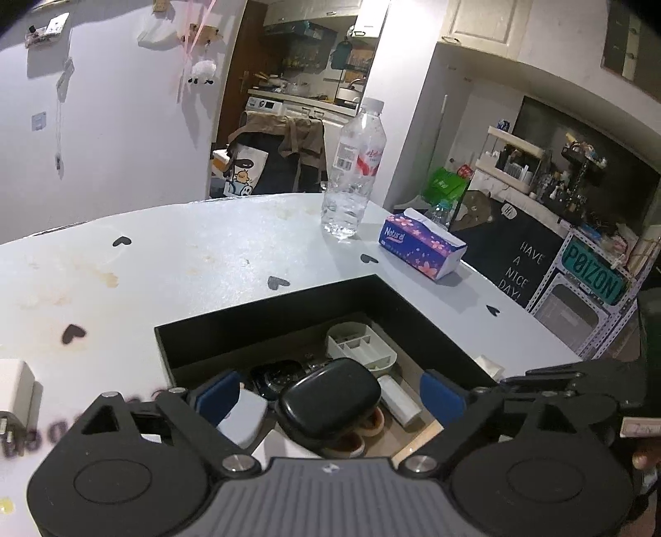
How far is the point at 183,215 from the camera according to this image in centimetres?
42.4

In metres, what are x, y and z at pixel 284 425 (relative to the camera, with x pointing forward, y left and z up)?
(0.183, 0.029, -0.079)

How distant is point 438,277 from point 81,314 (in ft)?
1.50

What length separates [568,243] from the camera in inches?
41.91

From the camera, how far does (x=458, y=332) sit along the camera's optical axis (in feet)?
1.18

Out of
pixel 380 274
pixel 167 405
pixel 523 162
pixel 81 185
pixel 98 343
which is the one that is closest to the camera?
pixel 167 405

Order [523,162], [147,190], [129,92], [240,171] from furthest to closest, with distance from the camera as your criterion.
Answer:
1. [523,162]
2. [240,171]
3. [147,190]
4. [129,92]

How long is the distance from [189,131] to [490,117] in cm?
172.6

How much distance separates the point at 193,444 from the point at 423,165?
6.548ft

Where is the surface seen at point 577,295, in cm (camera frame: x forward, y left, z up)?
(105.7, -111.3, 2.4)

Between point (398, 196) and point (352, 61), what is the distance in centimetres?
107.1

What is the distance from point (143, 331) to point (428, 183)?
196.0 cm

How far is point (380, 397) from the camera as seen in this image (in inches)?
8.50

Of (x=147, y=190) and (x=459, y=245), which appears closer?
(x=459, y=245)

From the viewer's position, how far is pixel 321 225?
1.647ft

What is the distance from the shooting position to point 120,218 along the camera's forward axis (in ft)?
1.24

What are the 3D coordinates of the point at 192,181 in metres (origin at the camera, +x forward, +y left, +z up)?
(1.041, 0.527, 0.461)

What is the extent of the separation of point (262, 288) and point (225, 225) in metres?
0.16

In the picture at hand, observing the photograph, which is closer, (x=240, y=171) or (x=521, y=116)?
(x=240, y=171)

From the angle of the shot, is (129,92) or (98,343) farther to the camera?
(129,92)

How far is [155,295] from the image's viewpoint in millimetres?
282

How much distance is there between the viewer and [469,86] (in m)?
1.48

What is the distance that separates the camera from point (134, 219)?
0.39 m
